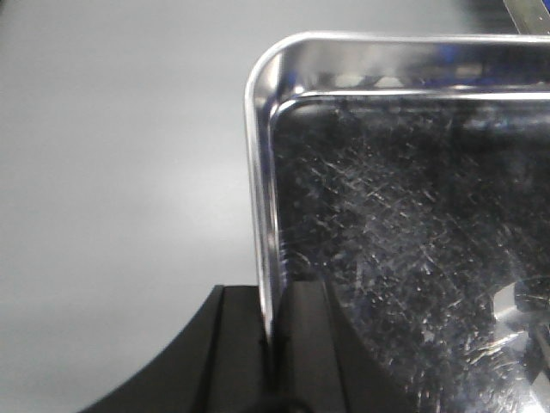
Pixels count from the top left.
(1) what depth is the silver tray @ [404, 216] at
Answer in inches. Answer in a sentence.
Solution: The z-distance from the camera to the silver tray @ [404, 216] is 7.0 in.
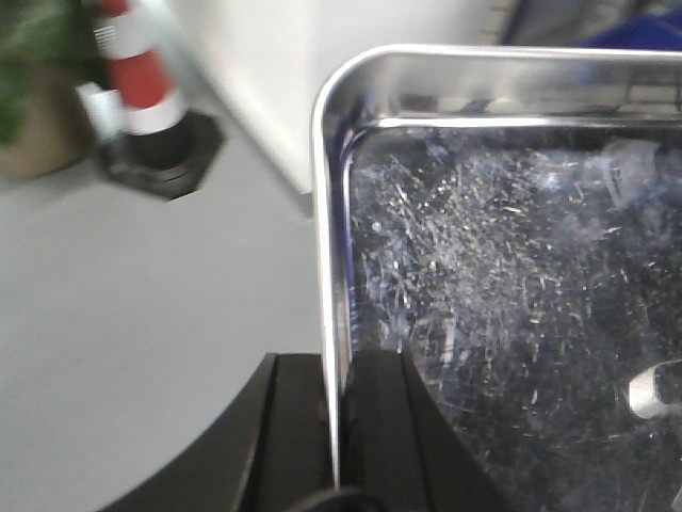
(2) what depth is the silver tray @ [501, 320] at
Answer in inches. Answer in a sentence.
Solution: The z-distance from the camera to the silver tray @ [501, 320] is 7.1 in.
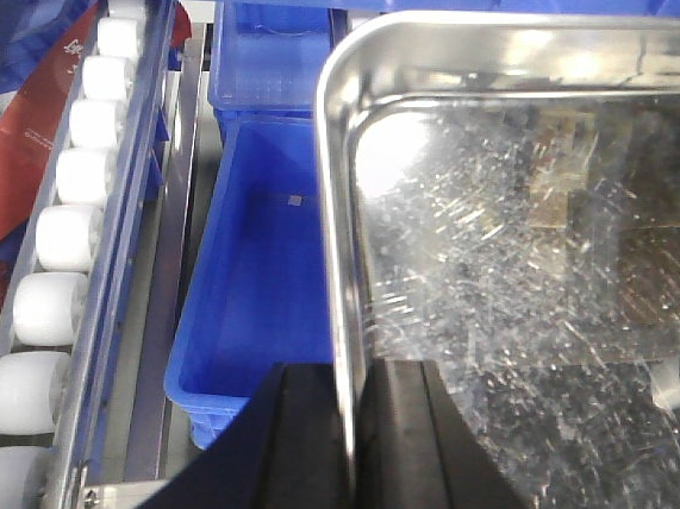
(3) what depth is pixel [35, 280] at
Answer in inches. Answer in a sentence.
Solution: The z-distance from the camera to pixel [35, 280] is 9.6 in.
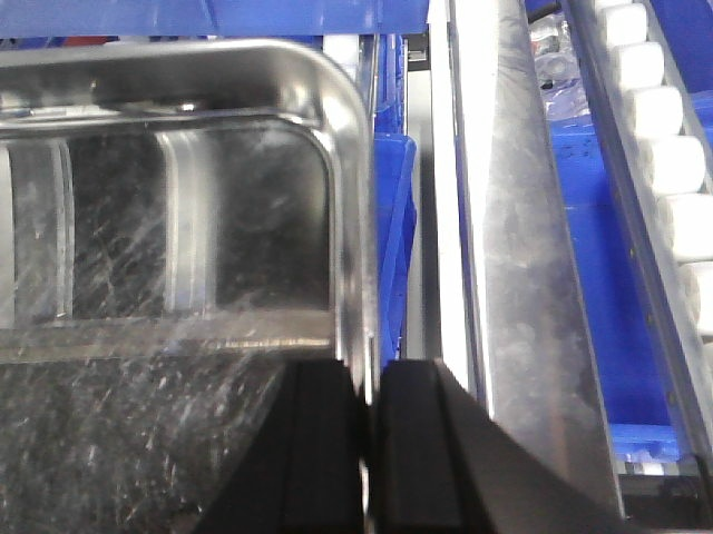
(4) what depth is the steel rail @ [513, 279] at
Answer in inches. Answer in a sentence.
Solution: The z-distance from the camera to the steel rail @ [513, 279] is 8.5 in.
